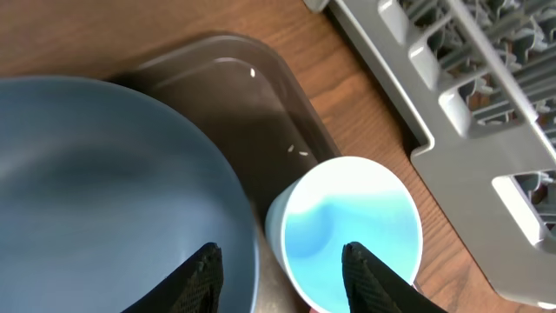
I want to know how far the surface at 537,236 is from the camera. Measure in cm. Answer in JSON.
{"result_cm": 20.0}
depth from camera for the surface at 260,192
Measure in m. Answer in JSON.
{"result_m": 0.214}
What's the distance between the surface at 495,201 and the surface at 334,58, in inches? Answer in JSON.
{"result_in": 6.7}
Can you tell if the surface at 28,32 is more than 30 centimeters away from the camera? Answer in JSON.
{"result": false}
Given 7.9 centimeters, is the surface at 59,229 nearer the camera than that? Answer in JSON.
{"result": false}
